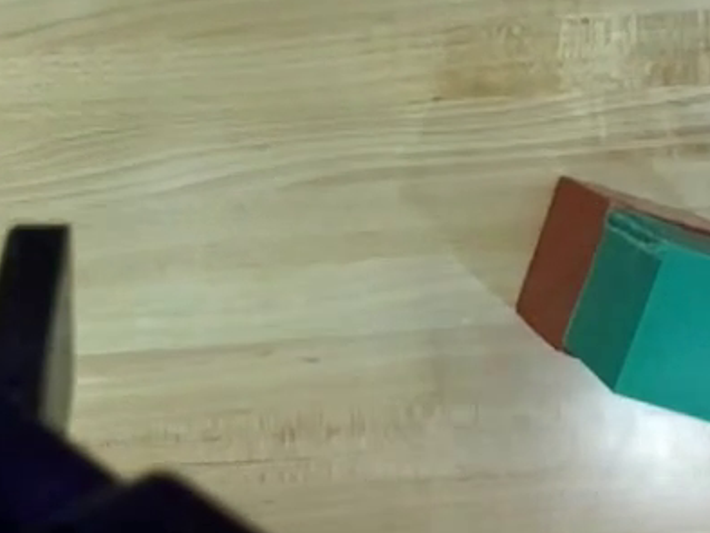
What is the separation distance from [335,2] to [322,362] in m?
0.124

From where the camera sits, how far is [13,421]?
0.368 feet

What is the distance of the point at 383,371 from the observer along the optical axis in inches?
18.45

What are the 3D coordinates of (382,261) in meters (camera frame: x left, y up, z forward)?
(-0.009, 0.002, 0.459)

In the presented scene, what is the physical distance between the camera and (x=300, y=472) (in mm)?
474

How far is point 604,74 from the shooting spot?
456mm

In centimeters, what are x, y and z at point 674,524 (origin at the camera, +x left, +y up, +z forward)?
(-11.1, -9.0, 49.8)

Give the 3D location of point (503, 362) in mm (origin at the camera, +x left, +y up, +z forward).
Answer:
(-50, -32, 474)

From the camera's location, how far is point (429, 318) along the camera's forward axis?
46.7 cm

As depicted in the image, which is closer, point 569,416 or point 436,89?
point 436,89

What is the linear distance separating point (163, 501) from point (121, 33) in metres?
0.357

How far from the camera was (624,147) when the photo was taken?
46.2 cm

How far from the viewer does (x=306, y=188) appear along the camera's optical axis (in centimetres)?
45.0

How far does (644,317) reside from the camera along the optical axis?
1.253 feet

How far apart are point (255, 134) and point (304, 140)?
1.7 cm

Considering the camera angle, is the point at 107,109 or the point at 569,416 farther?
the point at 569,416

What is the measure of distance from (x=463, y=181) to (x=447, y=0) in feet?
0.202

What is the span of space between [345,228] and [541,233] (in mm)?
67

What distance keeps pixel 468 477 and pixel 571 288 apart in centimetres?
9.0

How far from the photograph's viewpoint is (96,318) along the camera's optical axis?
1.477ft
